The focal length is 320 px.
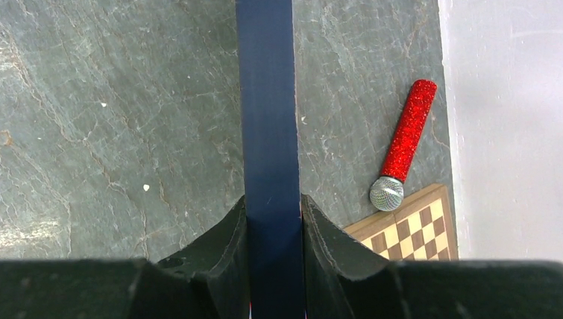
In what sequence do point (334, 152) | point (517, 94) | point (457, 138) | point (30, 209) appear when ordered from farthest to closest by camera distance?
point (457, 138) → point (517, 94) → point (334, 152) → point (30, 209)

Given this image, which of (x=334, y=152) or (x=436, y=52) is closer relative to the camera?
(x=334, y=152)

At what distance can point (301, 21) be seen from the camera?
1.486 feet

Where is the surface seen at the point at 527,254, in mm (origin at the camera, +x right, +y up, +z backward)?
(434, -168, -561)

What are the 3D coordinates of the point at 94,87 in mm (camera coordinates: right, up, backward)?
(-194, 74, -332)

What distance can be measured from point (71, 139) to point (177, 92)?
11.9cm

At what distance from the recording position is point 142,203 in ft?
1.171

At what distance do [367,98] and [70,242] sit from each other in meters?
0.441

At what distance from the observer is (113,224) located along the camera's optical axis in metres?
0.343

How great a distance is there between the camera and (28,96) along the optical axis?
0.306m

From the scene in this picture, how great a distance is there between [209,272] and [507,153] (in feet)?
2.115

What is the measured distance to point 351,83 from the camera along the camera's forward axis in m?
0.500

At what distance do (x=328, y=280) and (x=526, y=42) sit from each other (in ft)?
2.034

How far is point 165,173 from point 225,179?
73 mm

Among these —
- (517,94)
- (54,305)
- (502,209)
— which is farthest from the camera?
(502,209)

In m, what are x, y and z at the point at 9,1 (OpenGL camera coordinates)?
(-0.252, 0.147, -0.297)

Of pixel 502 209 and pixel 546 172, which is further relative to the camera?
pixel 502 209

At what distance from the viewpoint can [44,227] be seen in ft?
1.027

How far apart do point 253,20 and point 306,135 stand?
1.172 feet

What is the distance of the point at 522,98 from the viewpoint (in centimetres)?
52.6

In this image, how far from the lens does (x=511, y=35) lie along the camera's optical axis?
1.715 ft

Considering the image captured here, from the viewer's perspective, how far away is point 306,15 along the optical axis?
456 millimetres

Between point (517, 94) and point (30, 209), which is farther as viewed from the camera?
point (517, 94)
